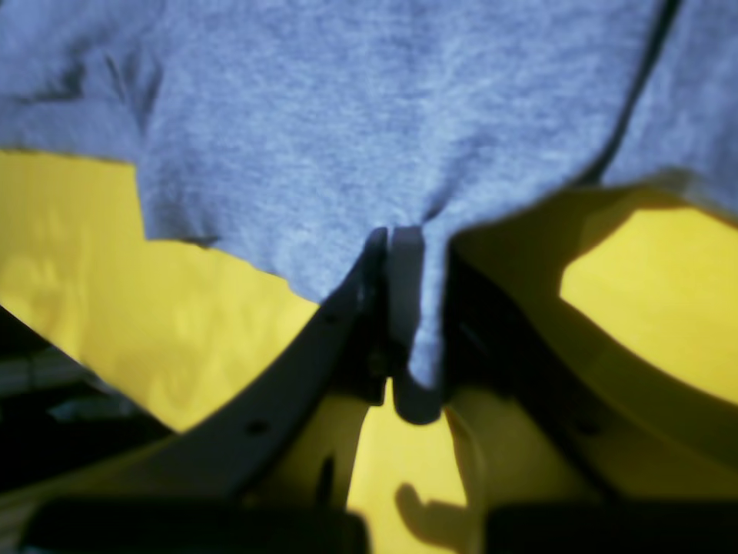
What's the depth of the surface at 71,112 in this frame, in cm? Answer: 25.4 centimeters
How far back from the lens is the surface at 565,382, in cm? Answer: 6.4 centimeters
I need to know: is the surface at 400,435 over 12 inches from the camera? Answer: No
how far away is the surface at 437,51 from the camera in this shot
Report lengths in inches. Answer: 4.5 inches
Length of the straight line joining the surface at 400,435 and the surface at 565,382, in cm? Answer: 8.3 centimeters
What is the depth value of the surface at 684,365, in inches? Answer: 3.4 inches
